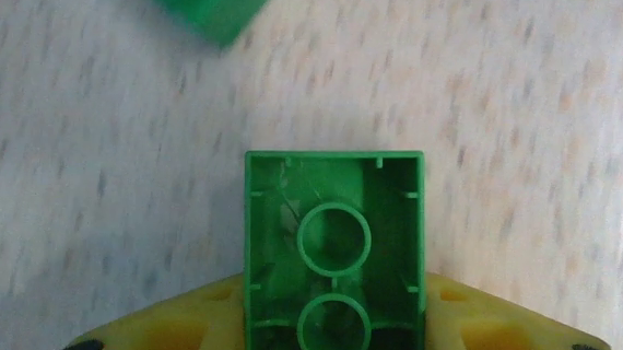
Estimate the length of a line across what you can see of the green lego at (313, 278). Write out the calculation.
True span ≈ 3.1 cm
Edge pixels: (245, 278), (423, 278)
Apparent span = 423 - 245 = 178 px
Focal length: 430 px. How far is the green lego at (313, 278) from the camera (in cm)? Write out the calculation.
Distance from the camera = focal length * true span / apparent span = 430 * 3.1 / 178 = 7.5 cm
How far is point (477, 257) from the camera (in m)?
0.093
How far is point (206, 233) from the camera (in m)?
0.104
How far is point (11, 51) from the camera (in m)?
0.116
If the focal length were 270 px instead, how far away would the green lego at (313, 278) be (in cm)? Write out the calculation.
Distance from the camera = focal length * true span / apparent span = 270 * 3.1 / 178 = 4.7 cm
